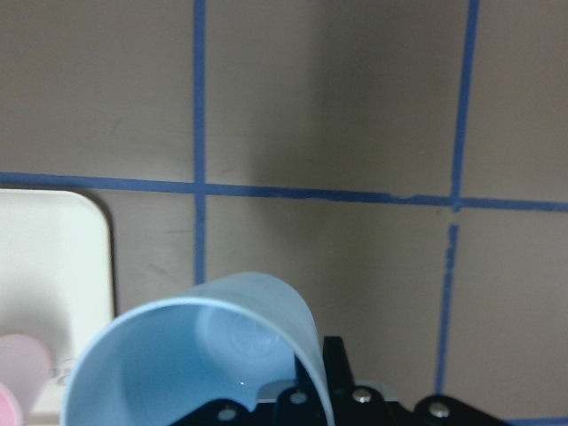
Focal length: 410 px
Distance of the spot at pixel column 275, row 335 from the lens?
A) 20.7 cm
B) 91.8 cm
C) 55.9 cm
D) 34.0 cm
A
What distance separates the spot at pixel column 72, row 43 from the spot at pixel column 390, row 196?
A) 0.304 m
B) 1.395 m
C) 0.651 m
A
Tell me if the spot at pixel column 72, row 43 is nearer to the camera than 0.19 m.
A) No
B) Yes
A
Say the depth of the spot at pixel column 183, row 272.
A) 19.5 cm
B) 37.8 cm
B
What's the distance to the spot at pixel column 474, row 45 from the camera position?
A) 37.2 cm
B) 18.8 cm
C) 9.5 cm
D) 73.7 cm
A
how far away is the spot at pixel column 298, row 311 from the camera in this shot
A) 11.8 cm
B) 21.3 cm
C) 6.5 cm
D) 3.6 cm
B
